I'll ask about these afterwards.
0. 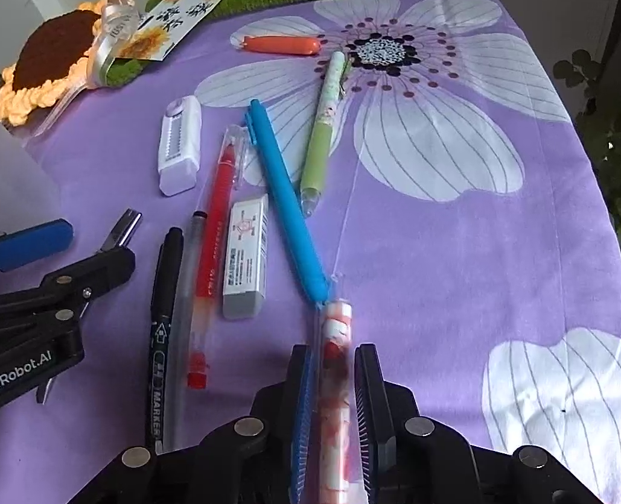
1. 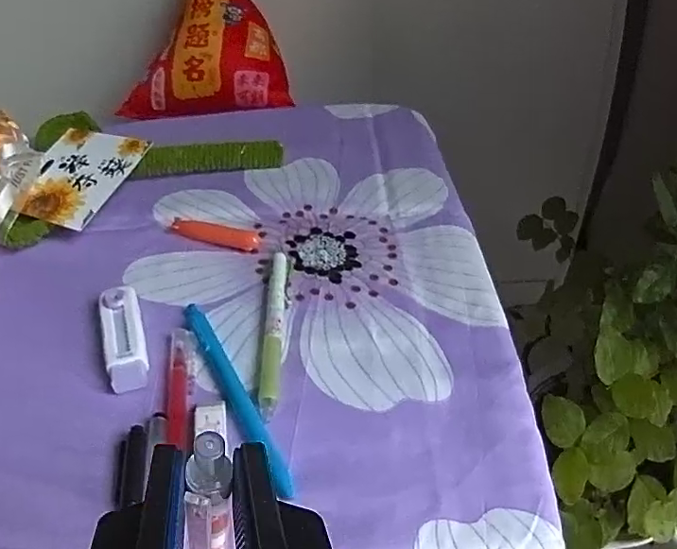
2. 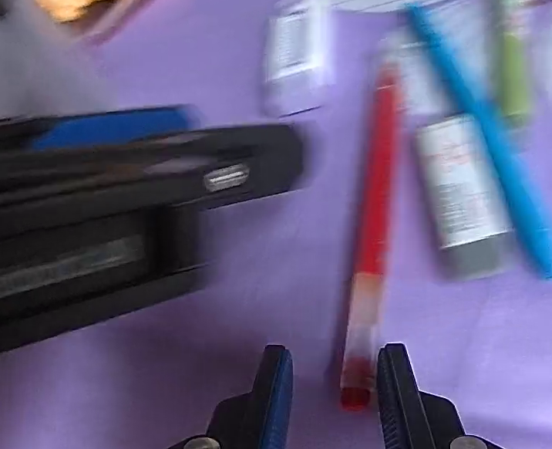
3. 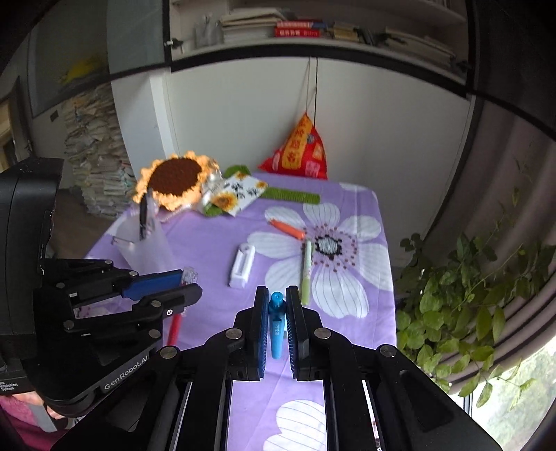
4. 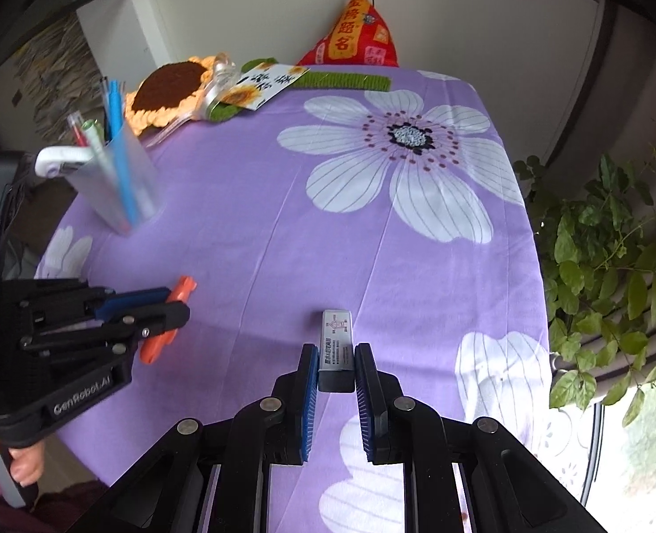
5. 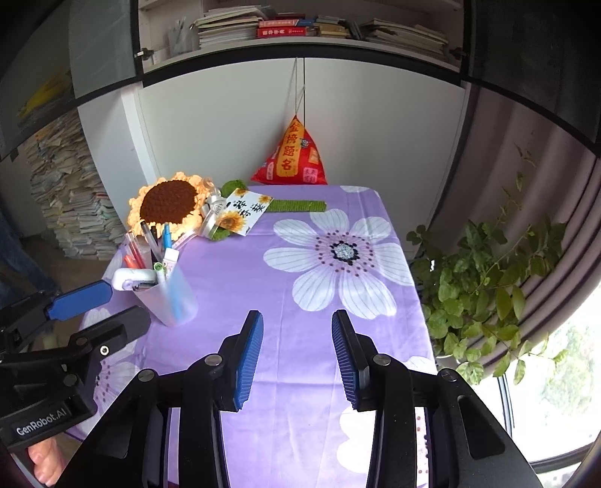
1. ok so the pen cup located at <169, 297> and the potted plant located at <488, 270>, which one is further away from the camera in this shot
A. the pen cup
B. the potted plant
B
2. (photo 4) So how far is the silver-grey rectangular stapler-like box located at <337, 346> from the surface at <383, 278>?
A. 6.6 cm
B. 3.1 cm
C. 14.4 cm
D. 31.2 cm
A
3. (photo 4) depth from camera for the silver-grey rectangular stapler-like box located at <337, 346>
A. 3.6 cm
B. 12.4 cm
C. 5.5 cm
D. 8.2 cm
B
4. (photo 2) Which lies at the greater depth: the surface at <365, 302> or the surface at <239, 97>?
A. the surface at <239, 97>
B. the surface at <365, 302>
A
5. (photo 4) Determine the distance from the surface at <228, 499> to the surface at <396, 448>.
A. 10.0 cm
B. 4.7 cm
B
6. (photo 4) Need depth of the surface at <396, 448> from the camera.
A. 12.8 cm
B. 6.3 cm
B
